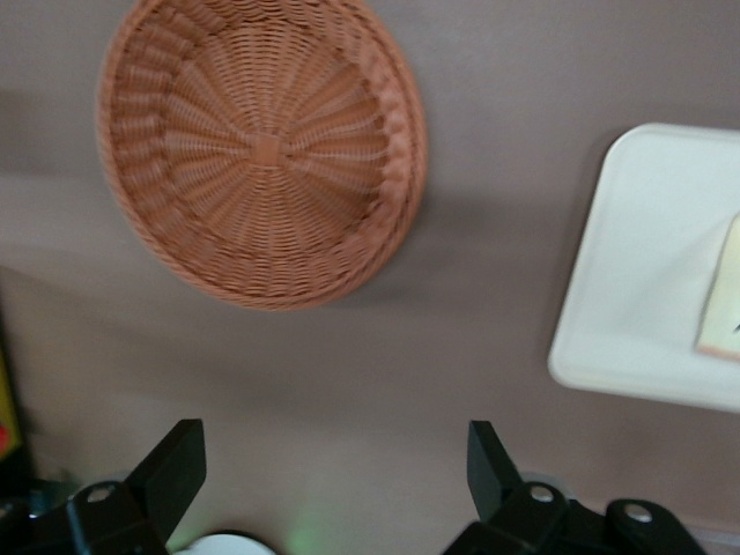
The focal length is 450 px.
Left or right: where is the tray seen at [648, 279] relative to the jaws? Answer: right
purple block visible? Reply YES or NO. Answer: NO
